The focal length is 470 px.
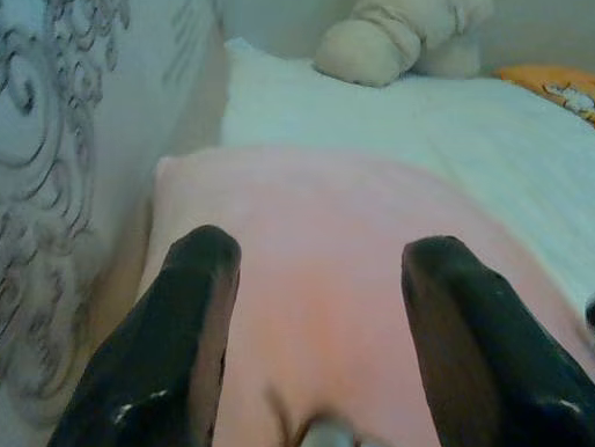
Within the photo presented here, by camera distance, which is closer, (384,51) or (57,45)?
(57,45)

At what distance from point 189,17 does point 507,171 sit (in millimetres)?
501

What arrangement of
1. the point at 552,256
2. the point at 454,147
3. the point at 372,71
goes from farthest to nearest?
the point at 372,71 → the point at 454,147 → the point at 552,256

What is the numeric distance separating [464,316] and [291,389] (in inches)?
4.32

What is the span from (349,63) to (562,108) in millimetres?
492

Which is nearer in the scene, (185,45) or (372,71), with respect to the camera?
(185,45)

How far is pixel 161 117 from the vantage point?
0.40 meters

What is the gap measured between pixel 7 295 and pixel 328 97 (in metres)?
0.80

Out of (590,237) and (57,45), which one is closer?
(57,45)

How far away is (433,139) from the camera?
783 mm

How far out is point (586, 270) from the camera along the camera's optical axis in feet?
1.70

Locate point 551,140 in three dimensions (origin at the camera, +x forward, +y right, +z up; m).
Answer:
(0.861, 0.456, 0.149)

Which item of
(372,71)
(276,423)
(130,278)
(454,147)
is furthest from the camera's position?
(372,71)

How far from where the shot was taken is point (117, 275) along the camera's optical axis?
0.844 feet

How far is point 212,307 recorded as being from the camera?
0.07m

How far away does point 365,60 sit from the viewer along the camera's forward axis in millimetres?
983

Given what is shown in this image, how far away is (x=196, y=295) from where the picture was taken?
0.235 feet

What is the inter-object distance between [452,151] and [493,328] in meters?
0.73

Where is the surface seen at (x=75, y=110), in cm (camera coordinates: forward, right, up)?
(19.9, -9.5, 4.8)

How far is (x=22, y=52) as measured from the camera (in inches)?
6.07

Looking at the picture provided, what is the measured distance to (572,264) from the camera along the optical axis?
52.5cm

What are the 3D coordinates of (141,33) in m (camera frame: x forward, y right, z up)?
(0.332, -0.111, 0.136)

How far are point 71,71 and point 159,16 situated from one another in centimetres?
23.5
